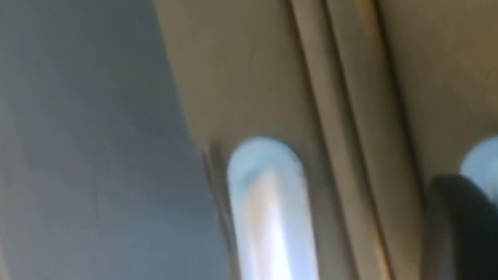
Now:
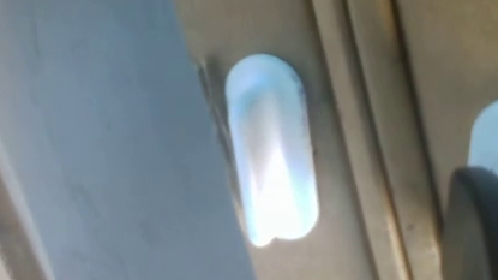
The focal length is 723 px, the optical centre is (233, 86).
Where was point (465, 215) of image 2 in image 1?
on the gripper
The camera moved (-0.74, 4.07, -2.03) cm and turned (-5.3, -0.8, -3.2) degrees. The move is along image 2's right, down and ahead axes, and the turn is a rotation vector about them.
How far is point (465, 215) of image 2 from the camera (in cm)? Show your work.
In image 1: it moves with the camera, so can't triangulate
Depth by eye ≈ 10.1 cm
